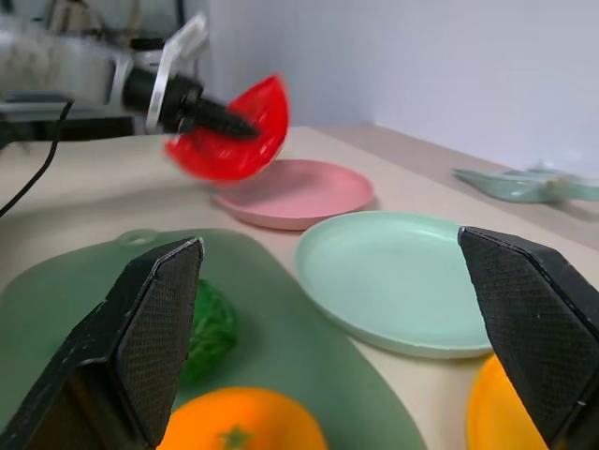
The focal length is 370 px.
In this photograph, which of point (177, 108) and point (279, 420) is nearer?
point (279, 420)

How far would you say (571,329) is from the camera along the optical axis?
0.06 m

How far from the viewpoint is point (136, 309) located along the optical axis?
64 millimetres

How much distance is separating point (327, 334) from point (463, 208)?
29.8cm

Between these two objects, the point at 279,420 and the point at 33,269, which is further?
the point at 33,269

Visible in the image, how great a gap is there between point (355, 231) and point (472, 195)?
22.8cm

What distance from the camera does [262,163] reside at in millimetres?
409

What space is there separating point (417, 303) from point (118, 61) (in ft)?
1.14

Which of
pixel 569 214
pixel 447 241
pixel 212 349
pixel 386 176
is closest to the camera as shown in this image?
pixel 212 349

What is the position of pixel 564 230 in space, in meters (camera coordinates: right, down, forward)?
(0.305, 0.007, 0.413)

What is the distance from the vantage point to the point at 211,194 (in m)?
0.47

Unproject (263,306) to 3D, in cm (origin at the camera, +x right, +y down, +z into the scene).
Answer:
(-2.3, 6.1, 27.3)

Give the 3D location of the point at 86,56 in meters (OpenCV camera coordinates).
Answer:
(-0.192, -0.155, 0.338)

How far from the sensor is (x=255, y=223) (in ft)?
1.28

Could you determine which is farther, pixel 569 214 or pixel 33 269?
pixel 569 214

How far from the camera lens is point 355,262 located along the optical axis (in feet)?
1.09

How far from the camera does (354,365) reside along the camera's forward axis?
0.742ft

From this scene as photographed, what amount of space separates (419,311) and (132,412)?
0.795ft

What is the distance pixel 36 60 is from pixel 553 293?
0.41m

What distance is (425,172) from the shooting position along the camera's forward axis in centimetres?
58.7

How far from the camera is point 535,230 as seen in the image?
0.41 m

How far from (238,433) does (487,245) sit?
0.346 feet

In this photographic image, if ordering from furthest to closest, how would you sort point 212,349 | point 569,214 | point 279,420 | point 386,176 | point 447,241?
point 386,176
point 569,214
point 447,241
point 212,349
point 279,420
